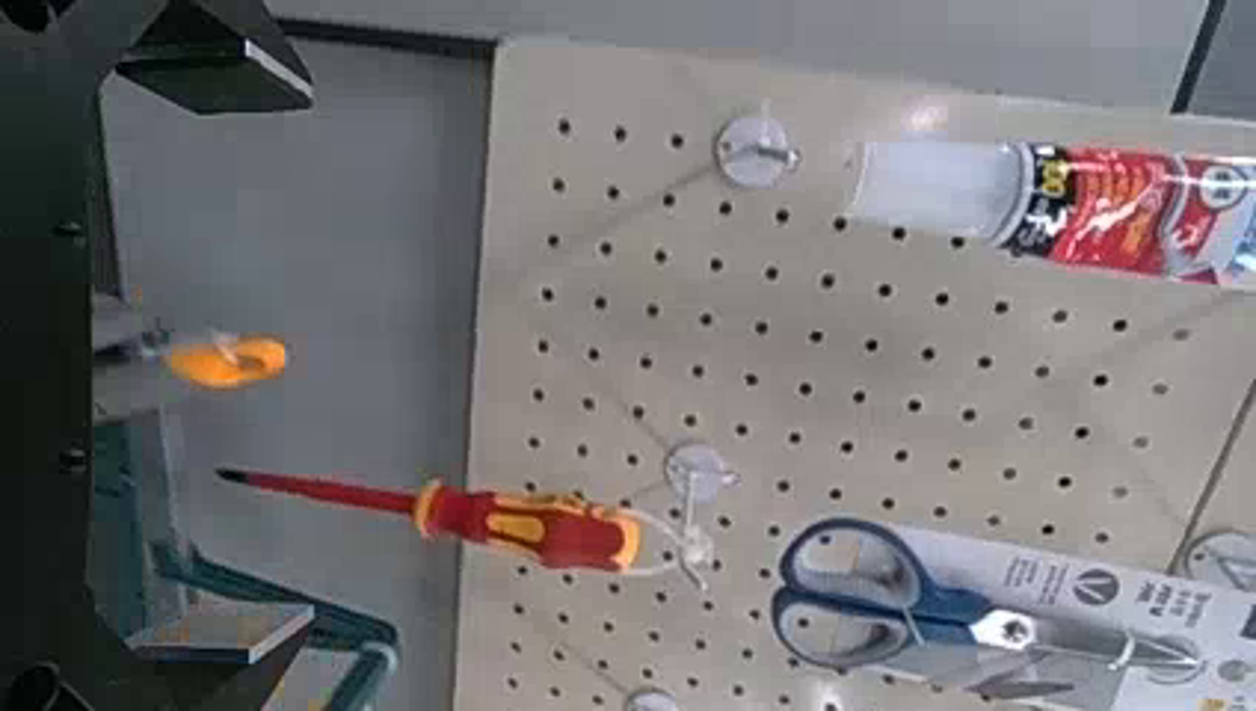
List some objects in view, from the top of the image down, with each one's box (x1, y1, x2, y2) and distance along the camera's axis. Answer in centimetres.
1. beige pegboard: [456, 39, 1256, 711], 33.6 cm
2. metal pegboard hook: [714, 107, 803, 187], 31.4 cm
3. red white glue tube: [847, 142, 1256, 290], 21.2 cm
4. orange plastic object: [415, 480, 640, 572], 27.7 cm
5. blue-handled scissors: [773, 518, 1200, 670], 29.1 cm

